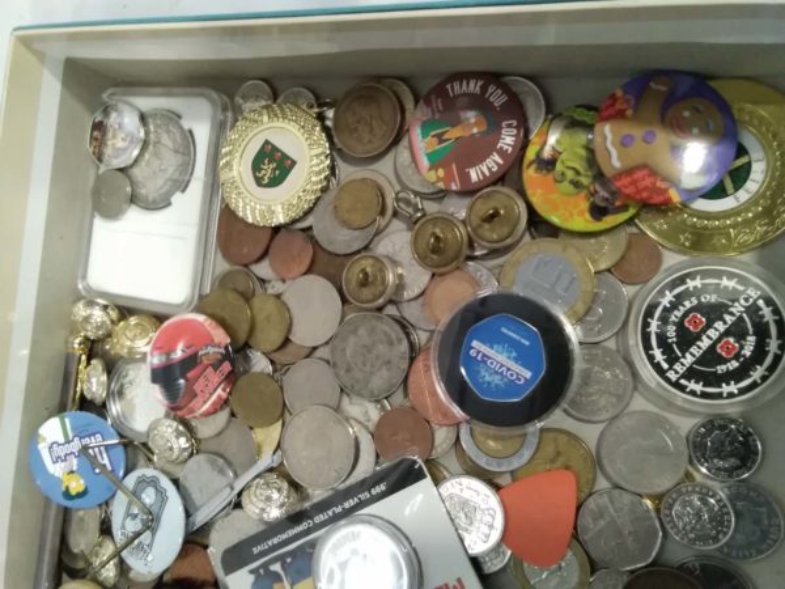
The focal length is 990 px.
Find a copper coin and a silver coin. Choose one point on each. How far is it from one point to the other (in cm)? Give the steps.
Copper coin: pixel (428, 393), depth ≈ 31.3 cm
Silver coin: pixel (161, 161), depth ≈ 35.0 cm
Offset across the image ≈ 12.1 cm
Depth offset = 35.0 - 31.3 = 3.7 cm
Distance = sqrt(offset across the image^2 + depth offset^2) = sqrt(12.1^2 + 3.7^2) = 12.7 cm
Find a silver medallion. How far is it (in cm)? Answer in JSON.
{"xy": [643, 453], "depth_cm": 29.5}
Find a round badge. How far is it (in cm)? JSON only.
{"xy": [665, 138], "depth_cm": 28.5}
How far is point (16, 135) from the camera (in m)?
0.333
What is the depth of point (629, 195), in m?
0.289
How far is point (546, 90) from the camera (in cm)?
30.5
